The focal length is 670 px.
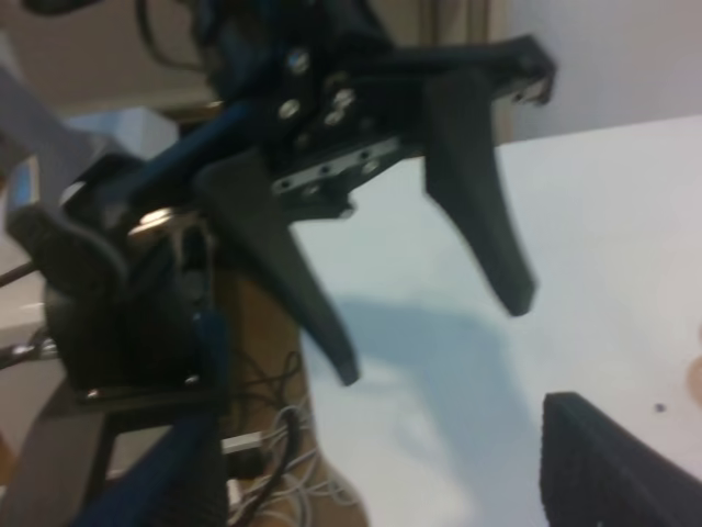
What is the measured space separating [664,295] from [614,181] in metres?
0.18

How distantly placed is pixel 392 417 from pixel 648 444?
0.586 feet

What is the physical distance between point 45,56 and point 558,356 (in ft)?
7.21

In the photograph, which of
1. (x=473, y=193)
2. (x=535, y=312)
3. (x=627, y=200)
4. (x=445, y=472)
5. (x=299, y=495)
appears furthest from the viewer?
(x=299, y=495)

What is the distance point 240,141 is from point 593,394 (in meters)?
0.37

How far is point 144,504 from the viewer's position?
86 millimetres

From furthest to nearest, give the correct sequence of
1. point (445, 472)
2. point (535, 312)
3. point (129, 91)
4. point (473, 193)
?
point (129, 91), point (535, 312), point (445, 472), point (473, 193)

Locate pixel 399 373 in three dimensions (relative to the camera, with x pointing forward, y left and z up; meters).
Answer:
(0.532, -0.037, -0.087)

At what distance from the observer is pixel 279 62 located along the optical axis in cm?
22.4

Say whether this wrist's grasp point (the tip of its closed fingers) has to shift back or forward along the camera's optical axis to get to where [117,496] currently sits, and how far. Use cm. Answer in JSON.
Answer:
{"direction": "back", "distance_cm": 3.2}

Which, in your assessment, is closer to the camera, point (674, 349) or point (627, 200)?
point (674, 349)

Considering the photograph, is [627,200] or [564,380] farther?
[627,200]

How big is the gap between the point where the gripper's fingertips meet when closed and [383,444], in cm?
37.5

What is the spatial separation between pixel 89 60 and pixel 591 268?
2.09m

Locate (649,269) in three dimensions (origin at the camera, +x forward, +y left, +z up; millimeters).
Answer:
(608, -267, -5)

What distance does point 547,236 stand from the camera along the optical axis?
0.66 m

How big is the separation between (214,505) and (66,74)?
2.46m

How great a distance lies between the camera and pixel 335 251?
26.01 inches

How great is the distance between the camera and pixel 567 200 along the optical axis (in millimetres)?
702

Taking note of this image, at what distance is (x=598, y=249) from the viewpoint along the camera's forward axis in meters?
0.63

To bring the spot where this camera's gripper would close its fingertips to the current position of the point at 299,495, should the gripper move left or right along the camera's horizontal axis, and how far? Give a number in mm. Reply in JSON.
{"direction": "left", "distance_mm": 105}

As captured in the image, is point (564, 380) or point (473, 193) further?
point (564, 380)

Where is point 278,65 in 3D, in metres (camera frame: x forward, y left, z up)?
(0.225, 0.025, 0.067)

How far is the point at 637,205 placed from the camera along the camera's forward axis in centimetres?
68.4

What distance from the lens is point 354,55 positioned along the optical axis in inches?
9.06

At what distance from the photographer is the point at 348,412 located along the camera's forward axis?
1.658 feet

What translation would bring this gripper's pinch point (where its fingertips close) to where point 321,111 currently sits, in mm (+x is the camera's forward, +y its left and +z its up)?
(117, 14, 84)
